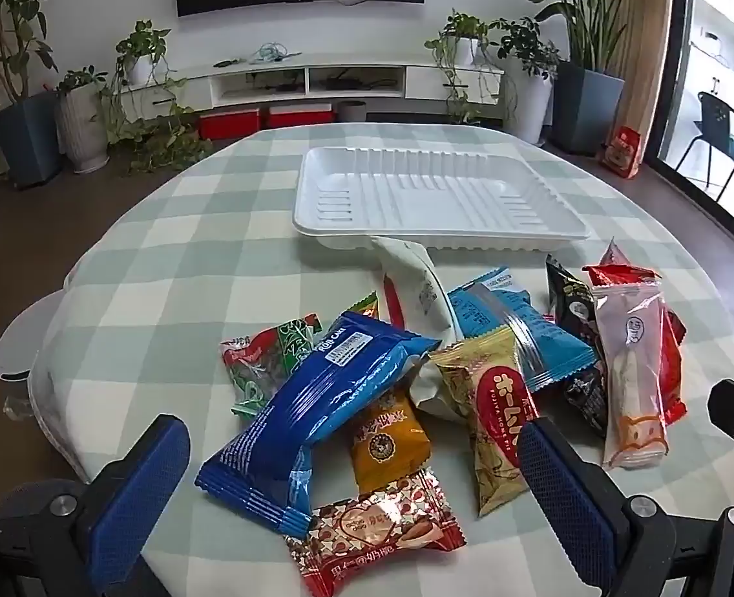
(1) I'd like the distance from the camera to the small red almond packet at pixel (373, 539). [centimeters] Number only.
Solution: 16.0
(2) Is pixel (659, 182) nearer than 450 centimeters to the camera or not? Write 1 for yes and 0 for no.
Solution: 1
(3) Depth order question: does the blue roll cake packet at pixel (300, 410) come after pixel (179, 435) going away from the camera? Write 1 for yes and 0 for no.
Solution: 1
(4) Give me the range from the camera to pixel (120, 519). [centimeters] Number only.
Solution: 6.1
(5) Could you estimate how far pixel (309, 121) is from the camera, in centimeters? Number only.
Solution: 223.6
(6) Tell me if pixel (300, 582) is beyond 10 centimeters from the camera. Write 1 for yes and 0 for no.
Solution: 1
